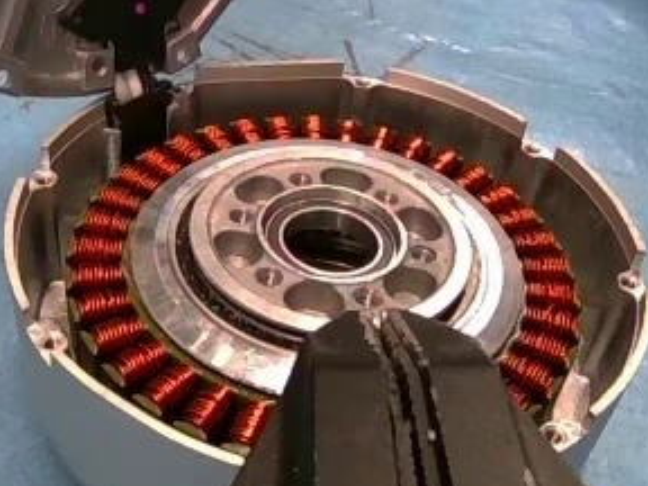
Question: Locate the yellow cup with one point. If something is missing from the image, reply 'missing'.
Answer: missing

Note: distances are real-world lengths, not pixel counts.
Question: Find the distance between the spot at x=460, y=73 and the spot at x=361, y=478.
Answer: Best guess: 19.3 cm.

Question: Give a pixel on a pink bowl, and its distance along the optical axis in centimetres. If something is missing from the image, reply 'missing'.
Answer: missing

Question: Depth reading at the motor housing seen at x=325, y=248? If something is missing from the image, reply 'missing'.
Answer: It's roughly 14.4 cm from the lens.

